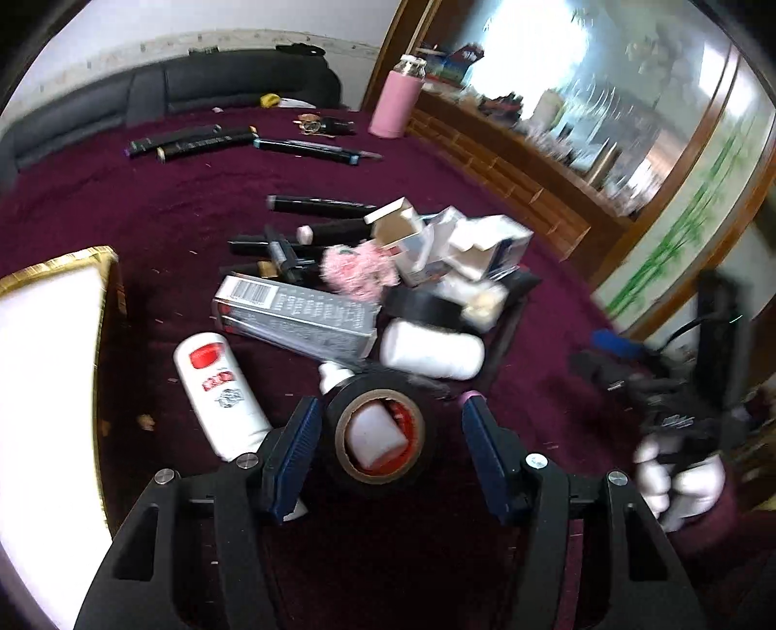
Side to side, the width of the black tape roll @ (418, 307) is about 2.0 cm.
At its longest, the black tape roll @ (418, 307) measures roughly 5.3 cm.
The white bottle @ (235, 425) and the black tape roll @ (418, 307) differ in depth, and the closer of them is the white bottle.
The vector from the black tape roll @ (418, 307) to the white bottle @ (235, 425) has a length of 12.1 cm.
